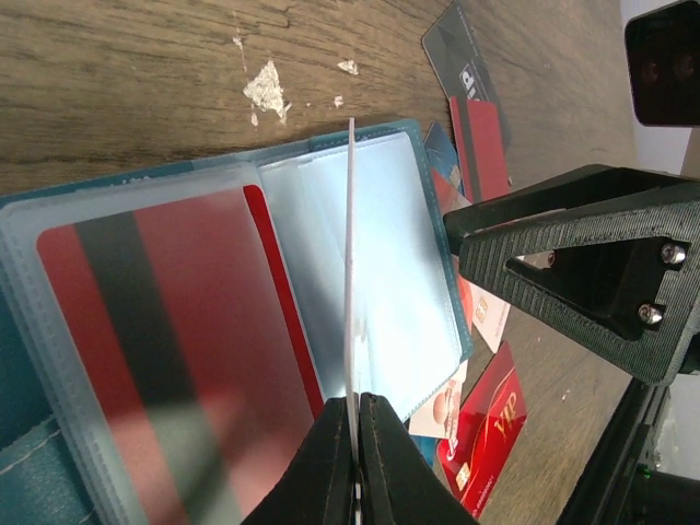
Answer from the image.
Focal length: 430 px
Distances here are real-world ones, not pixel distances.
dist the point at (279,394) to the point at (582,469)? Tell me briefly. 31.8cm or so.
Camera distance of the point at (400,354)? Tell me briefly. Maybe 14.9cm.
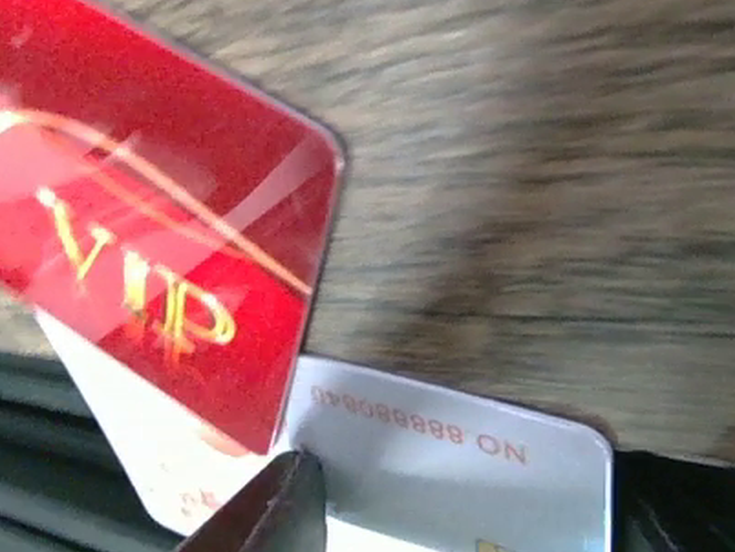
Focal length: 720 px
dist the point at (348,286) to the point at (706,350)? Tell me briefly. 3.4cm or so.
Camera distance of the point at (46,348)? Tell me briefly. Maybe 11.9cm.
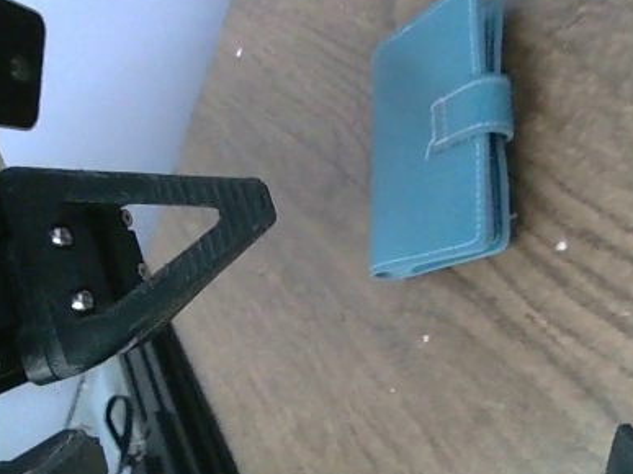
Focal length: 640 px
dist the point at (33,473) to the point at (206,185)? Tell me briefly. 12.8cm or so.
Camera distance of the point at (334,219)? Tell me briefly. Maybe 33.3cm.
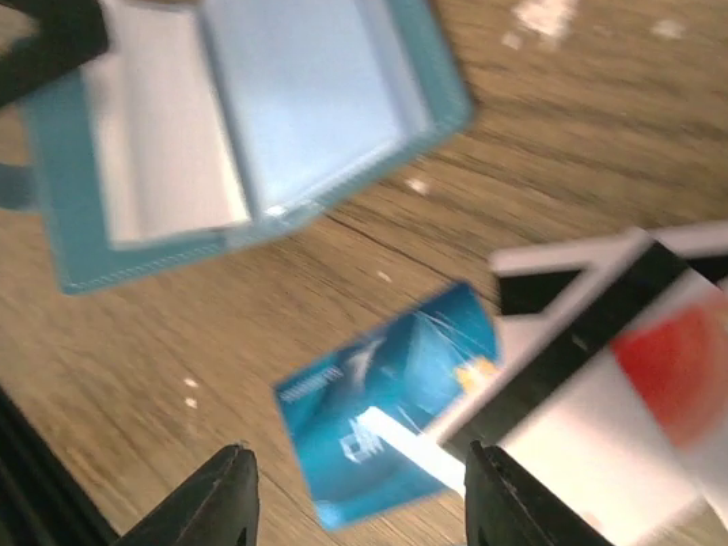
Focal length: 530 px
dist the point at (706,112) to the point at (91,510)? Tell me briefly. 29.9cm or so.
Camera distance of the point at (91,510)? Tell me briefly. Maybe 25.8cm.
